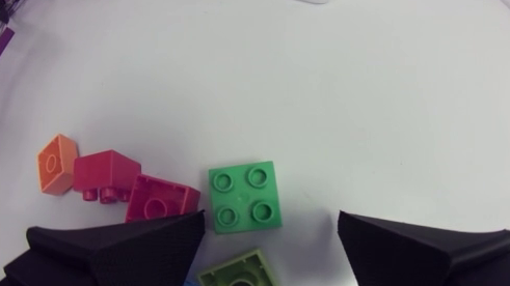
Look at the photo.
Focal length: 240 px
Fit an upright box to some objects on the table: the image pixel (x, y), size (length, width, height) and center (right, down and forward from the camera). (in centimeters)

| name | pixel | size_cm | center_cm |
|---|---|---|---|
| red toy brick | [109, 176] | [3.8, 2.5, 3.1] | [-8.4, 2.1, 11.7] |

